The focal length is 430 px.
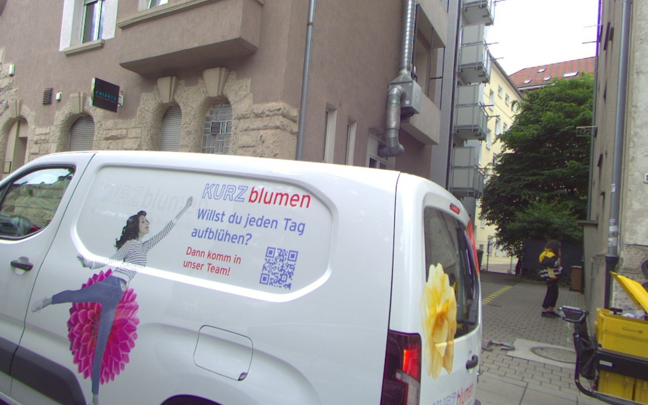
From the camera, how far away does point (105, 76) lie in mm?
10562

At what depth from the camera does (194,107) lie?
880cm

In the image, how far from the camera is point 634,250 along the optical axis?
4.94 m

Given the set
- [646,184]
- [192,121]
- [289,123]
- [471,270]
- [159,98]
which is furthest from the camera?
[159,98]

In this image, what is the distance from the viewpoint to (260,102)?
7.89 m

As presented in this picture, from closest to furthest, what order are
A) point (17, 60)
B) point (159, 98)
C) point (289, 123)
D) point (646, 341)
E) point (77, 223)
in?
1. point (77, 223)
2. point (646, 341)
3. point (289, 123)
4. point (159, 98)
5. point (17, 60)

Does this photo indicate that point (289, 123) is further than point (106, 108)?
No

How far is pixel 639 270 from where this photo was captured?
4846 mm

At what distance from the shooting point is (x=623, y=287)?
15.6 ft

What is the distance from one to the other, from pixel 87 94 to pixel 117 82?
1.26m

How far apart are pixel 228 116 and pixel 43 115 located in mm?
6950

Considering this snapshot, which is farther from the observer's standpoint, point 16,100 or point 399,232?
point 16,100

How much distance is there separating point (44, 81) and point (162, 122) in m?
5.15

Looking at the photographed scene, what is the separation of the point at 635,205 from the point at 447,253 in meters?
4.43

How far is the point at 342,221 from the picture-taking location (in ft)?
4.88

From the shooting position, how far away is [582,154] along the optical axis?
21440 millimetres

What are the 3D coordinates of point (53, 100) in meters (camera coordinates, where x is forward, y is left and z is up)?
(11.72, 7.59, 2.73)

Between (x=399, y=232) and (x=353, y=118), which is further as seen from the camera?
(x=353, y=118)

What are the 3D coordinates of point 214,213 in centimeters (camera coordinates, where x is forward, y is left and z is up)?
(200, 52, -5)

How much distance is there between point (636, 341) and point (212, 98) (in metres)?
7.70

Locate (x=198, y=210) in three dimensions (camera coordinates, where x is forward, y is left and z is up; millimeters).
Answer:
(2038, 607, -38)

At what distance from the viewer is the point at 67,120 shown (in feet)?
37.4

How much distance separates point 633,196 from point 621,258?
0.73 metres
